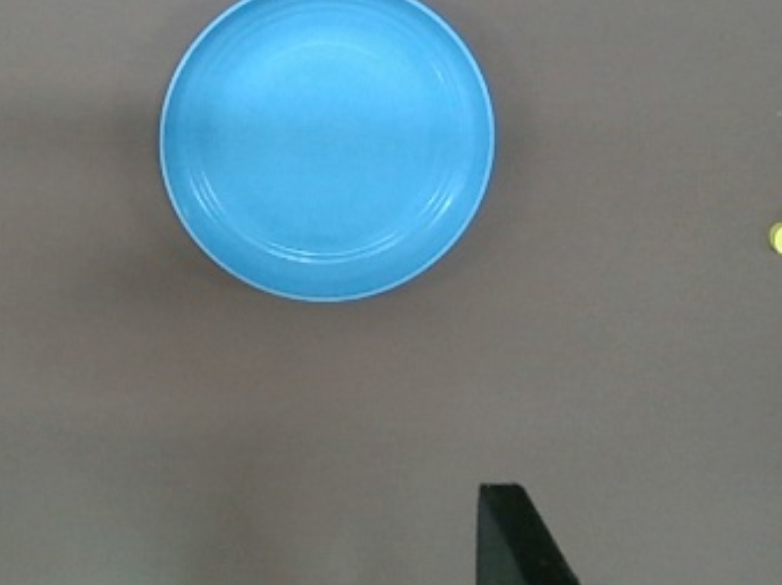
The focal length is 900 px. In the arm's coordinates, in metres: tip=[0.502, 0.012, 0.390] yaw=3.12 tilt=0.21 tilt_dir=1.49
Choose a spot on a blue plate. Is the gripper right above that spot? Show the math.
Blue plate: pixel (330, 138)
Going straight down, the gripper lands at: (260, 73)
Offset right in the image ≈ 0.042 m
Offset up in the image ≈ -0.040 m
Image right, in the arm's axes = (cos(yaw), sin(yaw)) = (cos(3.12), sin(3.12)) = (-1.000, 0.022)
Image up, in the arm's axes = (-sin(yaw), cos(yaw)) = (-0.022, -1.000)
Move = offset right * image right + offset up * image up = 0.042 * (-1.000, 0.022) + (-0.040) * (-0.022, -1.000) = (-0.041, 0.041) m
Goal = tip + move = (0.502, 0.012) + (-0.041, 0.041) = (0.461, 0.053) m
Length of the move = sqrt((-0.041)^2 + 0.041^2) = 0.058 m
Lined up (within 0.02 m)? 0.058 >= 0.02, so no
